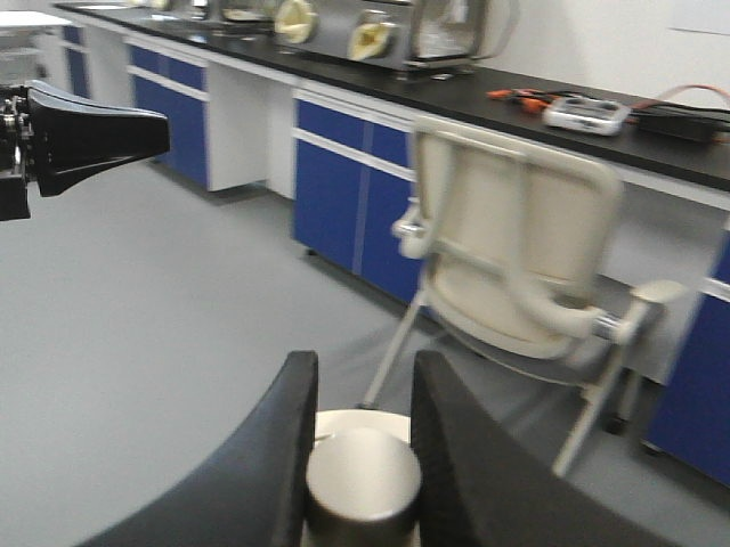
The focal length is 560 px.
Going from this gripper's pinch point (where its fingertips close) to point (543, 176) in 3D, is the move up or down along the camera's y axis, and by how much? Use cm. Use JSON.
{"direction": "up", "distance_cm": 15.6}

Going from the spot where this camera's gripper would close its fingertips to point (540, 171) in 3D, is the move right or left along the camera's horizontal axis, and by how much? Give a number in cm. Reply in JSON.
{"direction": "right", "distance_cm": 28.4}

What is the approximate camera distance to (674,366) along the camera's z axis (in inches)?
51.21

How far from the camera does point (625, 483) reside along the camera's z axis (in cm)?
138.4

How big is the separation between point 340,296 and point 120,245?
38.21 inches

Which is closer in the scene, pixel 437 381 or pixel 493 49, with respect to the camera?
pixel 437 381

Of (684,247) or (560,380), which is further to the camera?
(684,247)

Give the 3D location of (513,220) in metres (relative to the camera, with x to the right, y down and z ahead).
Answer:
(0.261, -0.058, 0.969)

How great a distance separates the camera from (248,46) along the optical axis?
2.37 meters

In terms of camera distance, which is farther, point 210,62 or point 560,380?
point 210,62

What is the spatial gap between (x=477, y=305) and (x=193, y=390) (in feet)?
2.86

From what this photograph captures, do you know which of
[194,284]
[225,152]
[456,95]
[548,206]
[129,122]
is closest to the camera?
[129,122]

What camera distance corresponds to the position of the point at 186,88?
8.555 feet

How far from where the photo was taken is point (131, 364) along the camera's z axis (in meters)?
1.66

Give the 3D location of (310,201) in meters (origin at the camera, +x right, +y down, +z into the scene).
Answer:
(-0.196, -0.203, 2.138)

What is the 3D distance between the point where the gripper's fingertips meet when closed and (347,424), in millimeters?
30

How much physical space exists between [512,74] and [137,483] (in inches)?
71.09

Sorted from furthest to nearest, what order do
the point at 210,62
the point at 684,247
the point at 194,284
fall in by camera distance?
the point at 210,62 > the point at 194,284 > the point at 684,247

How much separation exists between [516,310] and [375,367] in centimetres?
73.0

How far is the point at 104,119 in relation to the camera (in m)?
0.31

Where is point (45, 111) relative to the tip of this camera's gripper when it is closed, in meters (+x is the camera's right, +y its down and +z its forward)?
(-0.164, -0.104, 0.173)

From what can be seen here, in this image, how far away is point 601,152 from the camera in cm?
125.7

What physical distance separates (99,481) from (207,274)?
0.98 m

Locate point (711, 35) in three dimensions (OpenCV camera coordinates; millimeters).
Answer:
(1026, -644, 1659)

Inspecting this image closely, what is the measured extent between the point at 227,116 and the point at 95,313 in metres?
1.14

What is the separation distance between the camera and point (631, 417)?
1588mm

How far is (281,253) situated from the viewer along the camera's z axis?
92.90 inches
